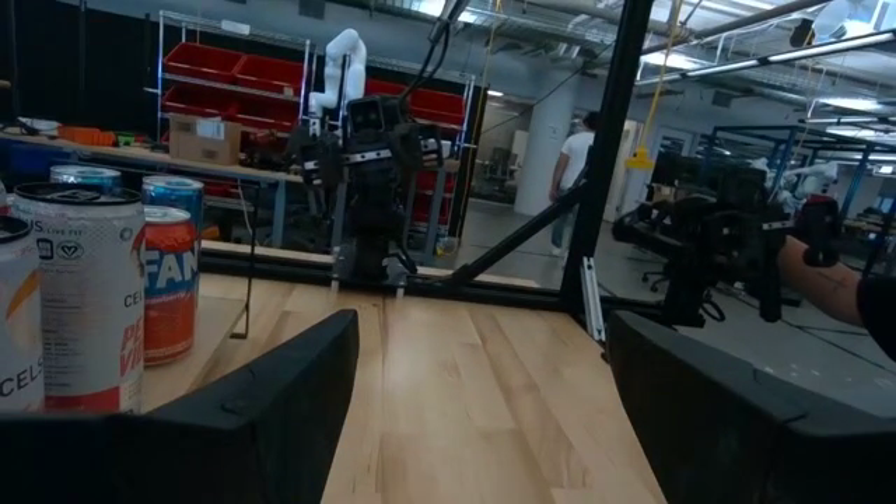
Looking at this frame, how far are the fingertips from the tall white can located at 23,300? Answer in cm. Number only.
18.9

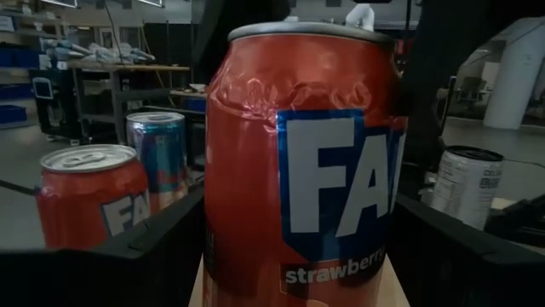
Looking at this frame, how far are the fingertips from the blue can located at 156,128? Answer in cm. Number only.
13.6

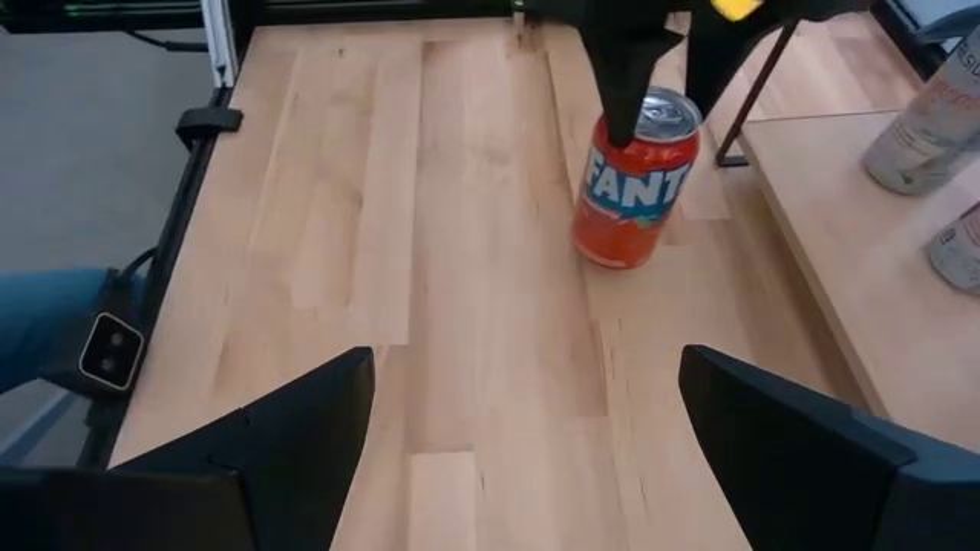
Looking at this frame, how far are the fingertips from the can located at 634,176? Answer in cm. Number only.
22.4

